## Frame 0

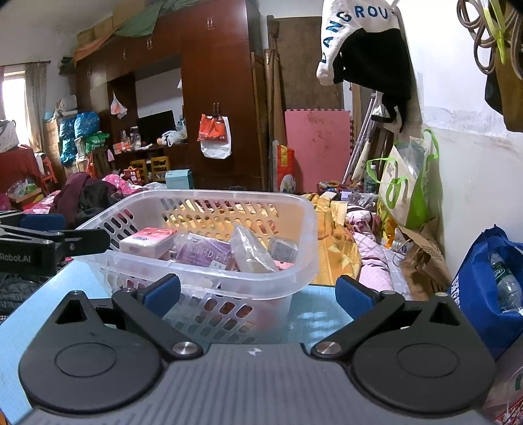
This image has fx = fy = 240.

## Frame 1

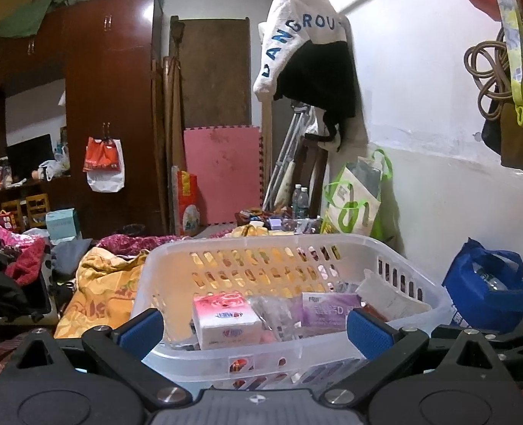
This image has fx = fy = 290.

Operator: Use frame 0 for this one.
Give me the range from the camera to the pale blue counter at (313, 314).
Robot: The pale blue counter at (313, 314) lies at roughly 0.30 m from the camera.
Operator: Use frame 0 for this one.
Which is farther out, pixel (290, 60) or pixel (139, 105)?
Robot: Comparing how far pixel (290, 60) and pixel (139, 105) are from the camera, the farther is pixel (139, 105).
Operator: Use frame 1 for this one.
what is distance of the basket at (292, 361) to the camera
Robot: The basket at (292, 361) is at a depth of 0.17 m.
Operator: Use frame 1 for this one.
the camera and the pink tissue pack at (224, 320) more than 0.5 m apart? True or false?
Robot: False.
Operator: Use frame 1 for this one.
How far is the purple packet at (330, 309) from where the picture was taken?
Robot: The z-distance from the camera to the purple packet at (330, 309) is 0.25 m.
